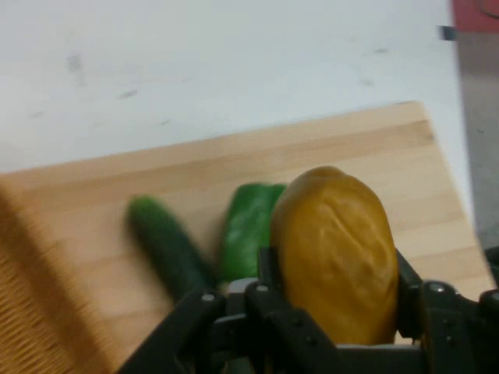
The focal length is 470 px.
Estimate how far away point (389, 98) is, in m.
0.455
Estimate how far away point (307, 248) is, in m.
0.152
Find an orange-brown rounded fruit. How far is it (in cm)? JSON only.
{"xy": [336, 253], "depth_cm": 15.0}
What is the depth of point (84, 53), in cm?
45.8
